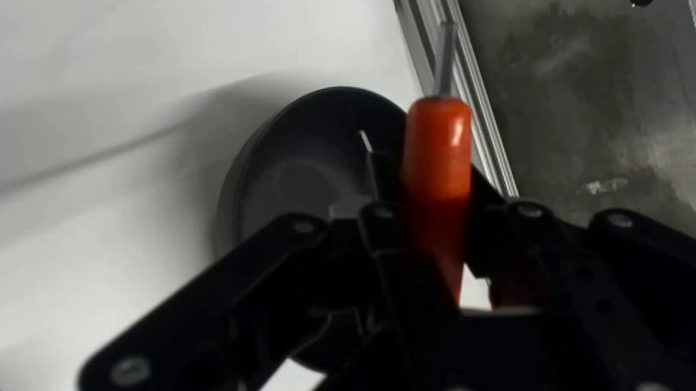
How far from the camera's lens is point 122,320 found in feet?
0.950

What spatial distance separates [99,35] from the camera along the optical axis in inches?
11.95

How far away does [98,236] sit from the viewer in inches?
11.35

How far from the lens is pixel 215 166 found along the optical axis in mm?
338

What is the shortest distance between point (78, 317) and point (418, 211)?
21.9 centimetres

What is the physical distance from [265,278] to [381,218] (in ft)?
0.114

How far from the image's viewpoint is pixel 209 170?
334 mm

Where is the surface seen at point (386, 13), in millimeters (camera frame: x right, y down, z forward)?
(34, -160, 454)

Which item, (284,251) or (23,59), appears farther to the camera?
(23,59)

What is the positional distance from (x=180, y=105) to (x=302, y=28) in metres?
0.121

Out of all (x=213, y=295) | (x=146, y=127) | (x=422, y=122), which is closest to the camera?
(x=213, y=295)

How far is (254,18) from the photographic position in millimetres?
370

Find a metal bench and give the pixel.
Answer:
(553,97)

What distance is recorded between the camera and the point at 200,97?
1.107 ft

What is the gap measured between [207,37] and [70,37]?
0.277 feet

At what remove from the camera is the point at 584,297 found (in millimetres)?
91

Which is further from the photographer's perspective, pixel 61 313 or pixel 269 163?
pixel 269 163

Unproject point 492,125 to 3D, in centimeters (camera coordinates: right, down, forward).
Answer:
(13.4, -6.5, 48.6)
